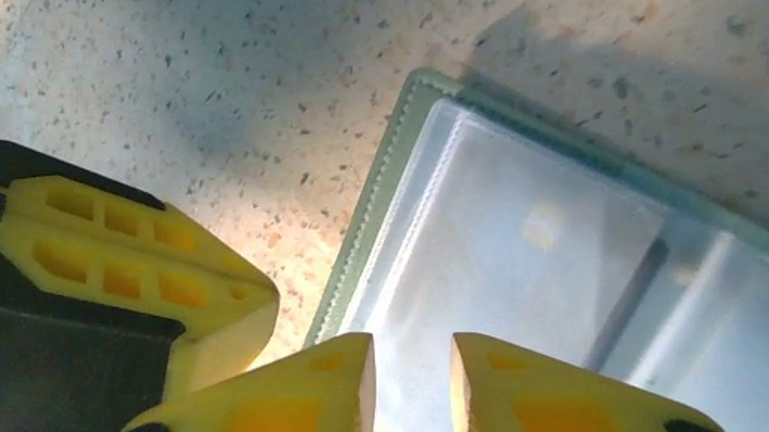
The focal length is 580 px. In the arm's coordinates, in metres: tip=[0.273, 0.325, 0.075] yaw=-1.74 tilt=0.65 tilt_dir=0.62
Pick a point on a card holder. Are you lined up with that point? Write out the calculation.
Card holder: at (565, 274)
Spot straight below the gripper: (519, 283)
Offset right in the image ≈ 0.011 m
Offset up in the image ≈ 0.004 m
Image right, in the arm's axes = (cos(yaw), sin(yaw)) = (cos(-1.74), sin(-1.74)) = (-0.168, -0.986)
Image up, in the arm's axes = (-sin(yaw), cos(yaw)) = (0.986, -0.168)
Move = offset right × image right + offset up × image up = 0.011 × (-0.168, -0.986) + 0.004 × (0.986, -0.168) = (0.002, -0.012) m
New position = tip + move = (0.273, 0.325) + (0.002, -0.012) = (0.275, 0.313) m
Length of the move = √(0.002² + (-0.012)²) = 0.012 m
Lined up (within 0.02 m)? 0.012 < 0.02, so yes
